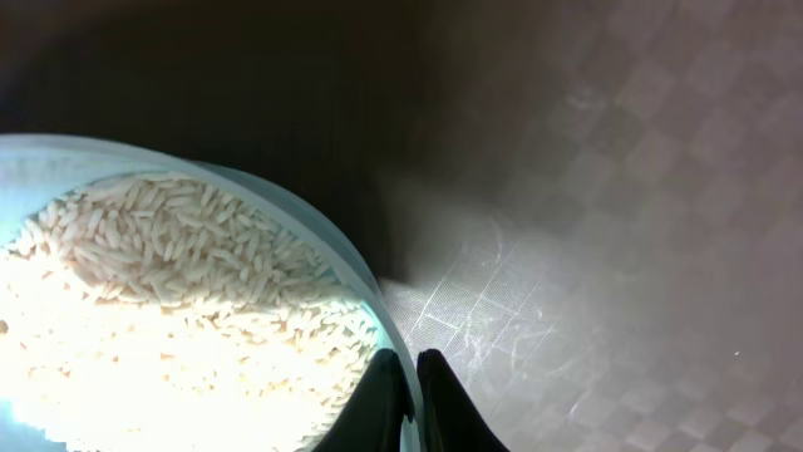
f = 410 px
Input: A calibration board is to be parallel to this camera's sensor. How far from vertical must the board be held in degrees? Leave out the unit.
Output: 71
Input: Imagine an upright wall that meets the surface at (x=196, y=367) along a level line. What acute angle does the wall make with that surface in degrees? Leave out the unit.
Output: 86
